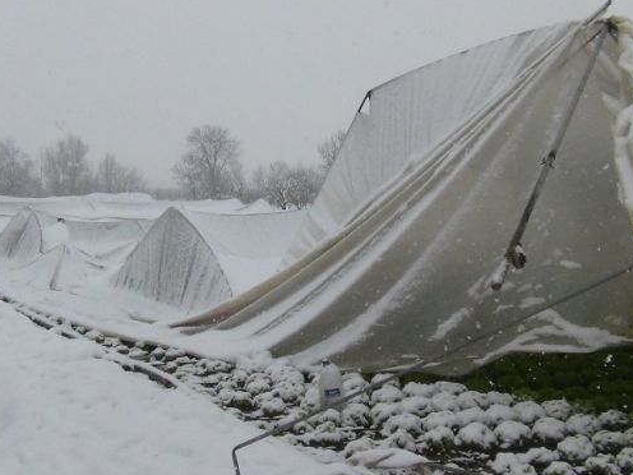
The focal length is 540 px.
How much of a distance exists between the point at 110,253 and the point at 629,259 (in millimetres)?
13569

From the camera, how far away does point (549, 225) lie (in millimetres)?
4007

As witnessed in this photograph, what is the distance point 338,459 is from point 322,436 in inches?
12.1

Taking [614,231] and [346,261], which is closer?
[614,231]

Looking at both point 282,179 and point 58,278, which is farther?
point 282,179

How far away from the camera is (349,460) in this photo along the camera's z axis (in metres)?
2.89

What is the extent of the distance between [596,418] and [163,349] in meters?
3.88

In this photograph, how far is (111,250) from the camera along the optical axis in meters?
15.0

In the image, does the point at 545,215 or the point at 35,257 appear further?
the point at 35,257

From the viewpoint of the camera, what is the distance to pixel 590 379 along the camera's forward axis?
3.85m

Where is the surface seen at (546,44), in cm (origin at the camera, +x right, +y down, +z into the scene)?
(167, -141, 410)

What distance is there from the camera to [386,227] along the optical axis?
447cm

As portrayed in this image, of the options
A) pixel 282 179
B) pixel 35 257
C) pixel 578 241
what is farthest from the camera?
pixel 282 179

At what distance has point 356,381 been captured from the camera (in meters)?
4.13

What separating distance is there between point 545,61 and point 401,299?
2.00m

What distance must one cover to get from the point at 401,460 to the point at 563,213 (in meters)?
2.22

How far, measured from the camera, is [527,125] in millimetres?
4010

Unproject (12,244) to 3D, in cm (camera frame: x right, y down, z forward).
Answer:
(-893, 21, 1530)

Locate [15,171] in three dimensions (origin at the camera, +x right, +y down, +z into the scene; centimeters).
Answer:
(-4287, -937, 7470)

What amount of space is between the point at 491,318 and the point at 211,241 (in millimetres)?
4828

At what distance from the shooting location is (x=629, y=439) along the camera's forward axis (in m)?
2.98

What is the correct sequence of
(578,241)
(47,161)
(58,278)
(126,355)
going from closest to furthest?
(578,241)
(126,355)
(58,278)
(47,161)

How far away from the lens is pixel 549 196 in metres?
4.01
